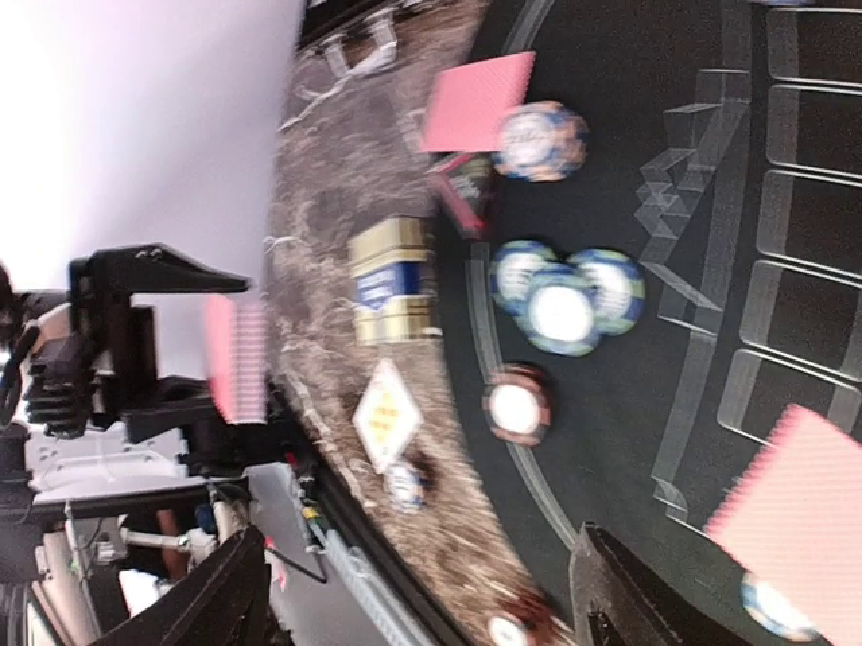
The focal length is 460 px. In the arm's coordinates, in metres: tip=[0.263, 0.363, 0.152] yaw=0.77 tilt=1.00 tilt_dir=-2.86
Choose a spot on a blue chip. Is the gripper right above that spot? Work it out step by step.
Blue chip: at (612, 272)
Where the gripper would land: (680, 435)
Error right in the image ≈ -0.036 m
Error up in the image ≈ 0.071 m
Image right, in the arm's axes = (cos(yaw), sin(yaw)) = (cos(0.77), sin(0.77)) = (0.718, 0.696)
Image up, in the arm's axes = (-sin(yaw), cos(yaw)) = (-0.696, 0.718)
Move = error right · image right + error up · image up = -0.036 · (0.718, 0.696) + 0.071 · (-0.696, 0.718) = (-0.075, 0.026) m
Target = tip + move = (0.263, 0.363) + (-0.075, 0.026) = (0.188, 0.389) m
Distance to move = √((-0.075)² + 0.026²) = 0.079 m
Lined up (within 0.02 m)? 0.079 ≥ 0.02, so no
